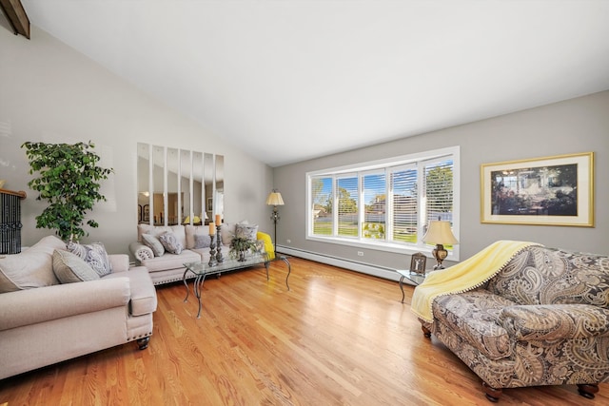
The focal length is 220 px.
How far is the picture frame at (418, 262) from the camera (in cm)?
280.9
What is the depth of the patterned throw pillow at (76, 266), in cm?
179.8
